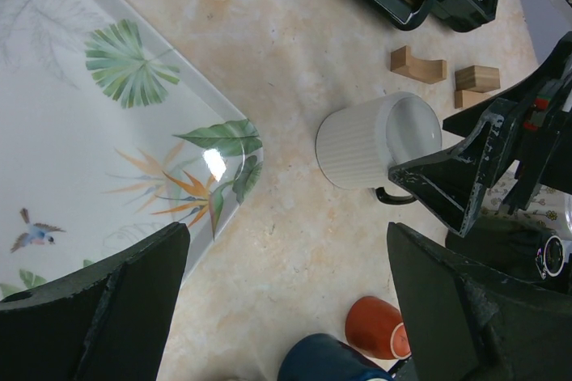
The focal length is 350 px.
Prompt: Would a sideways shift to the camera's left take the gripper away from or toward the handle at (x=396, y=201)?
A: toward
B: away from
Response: B: away from

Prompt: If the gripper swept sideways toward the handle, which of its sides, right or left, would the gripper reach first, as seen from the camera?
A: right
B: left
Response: B: left

